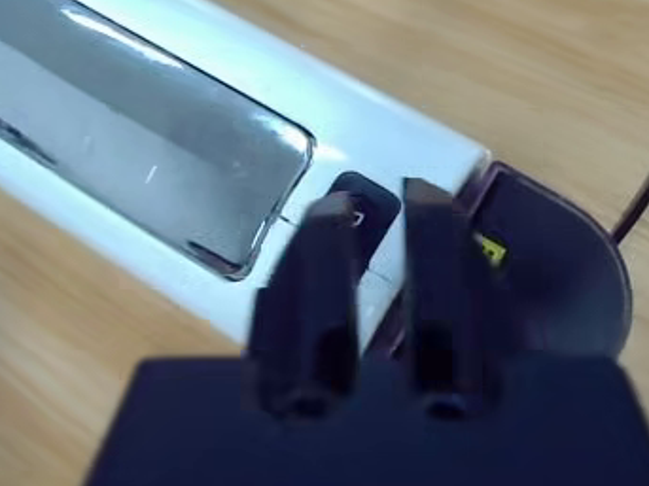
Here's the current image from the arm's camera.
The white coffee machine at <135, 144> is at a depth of 0.17 m.
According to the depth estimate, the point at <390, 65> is 0.38 m from the camera.
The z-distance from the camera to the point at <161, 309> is 0.42 m.
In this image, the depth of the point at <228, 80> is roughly 0.17 m.
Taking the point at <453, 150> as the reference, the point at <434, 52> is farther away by 0.20 m.
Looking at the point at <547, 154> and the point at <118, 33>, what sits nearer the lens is the point at <118, 33>.
